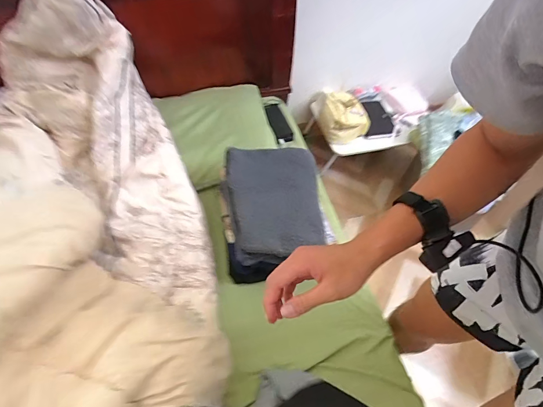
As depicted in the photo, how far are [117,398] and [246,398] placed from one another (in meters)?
0.30

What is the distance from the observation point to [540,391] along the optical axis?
21.40 inches

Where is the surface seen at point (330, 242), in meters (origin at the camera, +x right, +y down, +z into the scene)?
(0.165, 0.109, 0.930)

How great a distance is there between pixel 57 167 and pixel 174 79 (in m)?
0.58

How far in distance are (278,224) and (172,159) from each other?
40.6 cm

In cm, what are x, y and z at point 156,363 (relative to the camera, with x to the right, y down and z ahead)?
(-20.9, 29.1, 60.9)

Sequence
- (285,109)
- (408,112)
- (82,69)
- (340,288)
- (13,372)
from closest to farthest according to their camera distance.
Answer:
(340,288) → (13,372) → (82,69) → (285,109) → (408,112)

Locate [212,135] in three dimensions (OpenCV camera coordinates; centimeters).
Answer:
(-20.4, -23.4, 115.6)

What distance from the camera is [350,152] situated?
1.64 m

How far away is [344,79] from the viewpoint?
5.483 feet

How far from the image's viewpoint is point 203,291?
33.19 inches

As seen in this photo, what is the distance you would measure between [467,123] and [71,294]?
157.4cm

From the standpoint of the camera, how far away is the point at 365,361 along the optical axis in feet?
2.65

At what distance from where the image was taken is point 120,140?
0.95 meters

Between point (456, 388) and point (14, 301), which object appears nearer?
point (14, 301)

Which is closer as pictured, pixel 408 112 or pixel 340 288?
pixel 340 288

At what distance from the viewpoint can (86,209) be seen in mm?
801

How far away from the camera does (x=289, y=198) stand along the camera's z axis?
907mm

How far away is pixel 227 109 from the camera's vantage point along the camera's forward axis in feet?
4.04

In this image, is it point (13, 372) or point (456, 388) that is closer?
point (13, 372)

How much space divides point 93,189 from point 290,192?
0.58m

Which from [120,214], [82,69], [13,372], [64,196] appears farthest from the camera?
[82,69]

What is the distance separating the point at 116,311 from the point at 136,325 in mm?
75
